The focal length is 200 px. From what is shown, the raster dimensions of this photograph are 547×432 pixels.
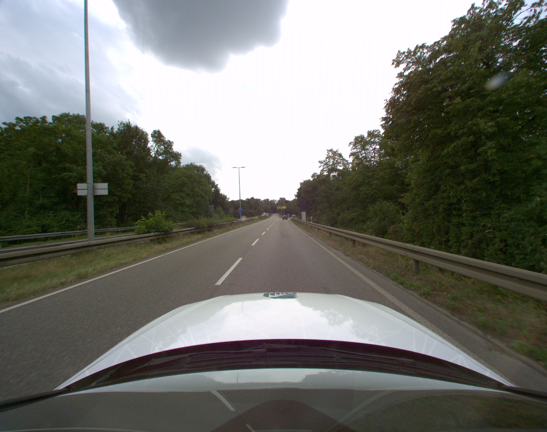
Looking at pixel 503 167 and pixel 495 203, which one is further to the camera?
pixel 495 203

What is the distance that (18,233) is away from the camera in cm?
1790

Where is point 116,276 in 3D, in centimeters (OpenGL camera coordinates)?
(-410, -154, -523)

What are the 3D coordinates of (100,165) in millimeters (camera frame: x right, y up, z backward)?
(-18982, 5279, -21975)

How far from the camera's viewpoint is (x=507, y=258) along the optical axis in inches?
233

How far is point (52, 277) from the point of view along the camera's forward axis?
4.81 meters

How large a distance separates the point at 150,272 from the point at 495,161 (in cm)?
1105

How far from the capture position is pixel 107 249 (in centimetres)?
757

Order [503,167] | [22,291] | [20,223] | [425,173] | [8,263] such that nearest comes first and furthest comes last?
[22,291] < [8,263] < [503,167] < [425,173] < [20,223]

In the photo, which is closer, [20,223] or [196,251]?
[196,251]

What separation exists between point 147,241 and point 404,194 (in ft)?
42.9

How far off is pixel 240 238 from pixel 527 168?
13144 millimetres

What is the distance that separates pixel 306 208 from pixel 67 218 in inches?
1387

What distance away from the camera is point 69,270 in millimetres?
5326

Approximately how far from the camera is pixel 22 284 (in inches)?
167

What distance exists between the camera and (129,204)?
31.7m

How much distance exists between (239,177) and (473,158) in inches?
1312

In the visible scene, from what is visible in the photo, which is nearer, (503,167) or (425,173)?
(503,167)

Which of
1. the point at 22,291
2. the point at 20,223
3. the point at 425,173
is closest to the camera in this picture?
the point at 22,291

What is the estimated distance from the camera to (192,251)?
8770 mm

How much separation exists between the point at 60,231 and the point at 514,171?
3263 centimetres

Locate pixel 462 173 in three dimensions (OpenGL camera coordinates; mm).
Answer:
(7489, 1659, -8257)

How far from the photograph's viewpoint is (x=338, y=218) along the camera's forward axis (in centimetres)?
2493
